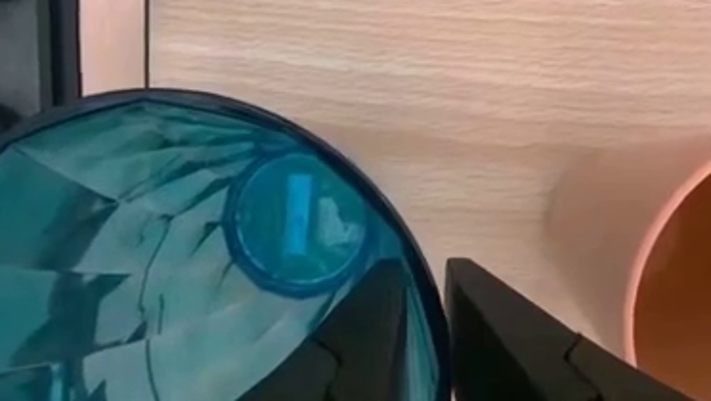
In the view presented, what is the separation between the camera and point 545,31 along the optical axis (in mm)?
240

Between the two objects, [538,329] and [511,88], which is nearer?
[538,329]

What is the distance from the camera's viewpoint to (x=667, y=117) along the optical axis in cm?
24.1

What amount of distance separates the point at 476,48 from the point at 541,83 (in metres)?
0.029

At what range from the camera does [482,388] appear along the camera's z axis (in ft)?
0.274

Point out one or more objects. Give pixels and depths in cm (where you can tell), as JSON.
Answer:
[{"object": "light wooden shelf board", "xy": [398, 67], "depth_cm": 24.5}, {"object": "glossy teal round cup", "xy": [157, 287]}]

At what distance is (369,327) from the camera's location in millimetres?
77

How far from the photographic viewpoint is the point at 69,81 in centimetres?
29.5

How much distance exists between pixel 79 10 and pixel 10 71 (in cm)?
4.5

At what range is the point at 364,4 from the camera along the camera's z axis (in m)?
0.242

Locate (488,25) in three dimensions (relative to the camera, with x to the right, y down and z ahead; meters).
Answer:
(0.053, -0.069, 0.241)

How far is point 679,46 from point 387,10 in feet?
0.383

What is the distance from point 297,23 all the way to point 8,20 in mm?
150

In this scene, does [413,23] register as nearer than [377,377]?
No

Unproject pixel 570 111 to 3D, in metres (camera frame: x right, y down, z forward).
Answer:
(0.086, -0.036, 0.243)

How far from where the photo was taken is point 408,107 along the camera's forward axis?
0.246 meters

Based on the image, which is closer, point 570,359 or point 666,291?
point 570,359

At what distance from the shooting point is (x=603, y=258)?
148mm
